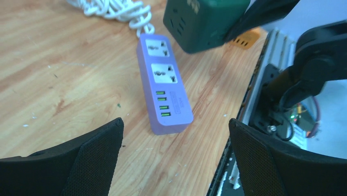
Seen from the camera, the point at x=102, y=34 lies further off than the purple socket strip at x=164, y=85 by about 0.051 m.
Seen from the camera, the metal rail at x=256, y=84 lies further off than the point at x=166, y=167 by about 0.143 m.
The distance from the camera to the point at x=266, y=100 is 0.331 m.
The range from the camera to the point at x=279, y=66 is 0.435 m.
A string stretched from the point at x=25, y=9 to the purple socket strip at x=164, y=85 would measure 0.239 m.
